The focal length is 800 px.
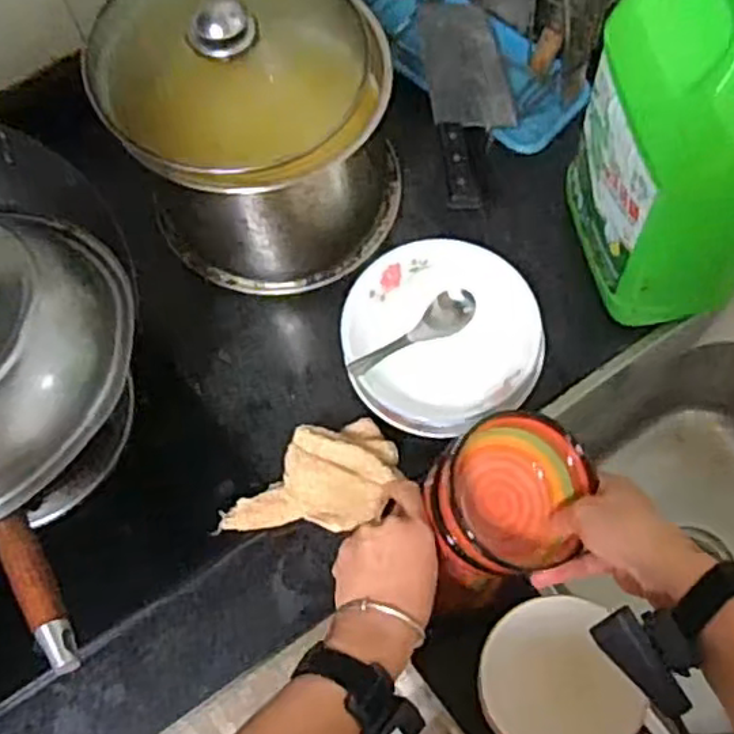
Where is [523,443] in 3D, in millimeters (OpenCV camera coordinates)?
(122, 62, 598)

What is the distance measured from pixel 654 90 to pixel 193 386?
0.465m

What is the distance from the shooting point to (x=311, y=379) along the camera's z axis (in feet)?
2.603

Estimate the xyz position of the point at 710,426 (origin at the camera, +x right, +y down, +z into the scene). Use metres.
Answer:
(0.397, 0.071, 0.886)

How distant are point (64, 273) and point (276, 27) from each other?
302 mm

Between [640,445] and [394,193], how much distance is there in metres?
0.394

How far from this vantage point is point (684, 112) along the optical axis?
597 millimetres

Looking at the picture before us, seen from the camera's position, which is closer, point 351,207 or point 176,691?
point 176,691

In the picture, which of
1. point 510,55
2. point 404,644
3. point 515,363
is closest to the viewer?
point 404,644

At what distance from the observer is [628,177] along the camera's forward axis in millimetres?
656

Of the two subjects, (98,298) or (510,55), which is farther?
(510,55)

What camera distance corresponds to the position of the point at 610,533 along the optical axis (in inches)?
19.83

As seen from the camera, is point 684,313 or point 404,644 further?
point 684,313

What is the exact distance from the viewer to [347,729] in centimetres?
44.6

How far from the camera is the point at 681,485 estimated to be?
900 millimetres

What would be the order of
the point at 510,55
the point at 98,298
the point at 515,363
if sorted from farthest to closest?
the point at 510,55, the point at 515,363, the point at 98,298

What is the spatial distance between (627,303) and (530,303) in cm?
9.4

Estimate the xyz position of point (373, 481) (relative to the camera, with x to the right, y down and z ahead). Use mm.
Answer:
(9, 101, 668)

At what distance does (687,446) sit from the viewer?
89.5cm

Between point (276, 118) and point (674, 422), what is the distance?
0.531 meters

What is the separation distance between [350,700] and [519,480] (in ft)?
0.719

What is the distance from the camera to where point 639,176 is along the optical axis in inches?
25.18

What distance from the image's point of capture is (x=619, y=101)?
2.147ft
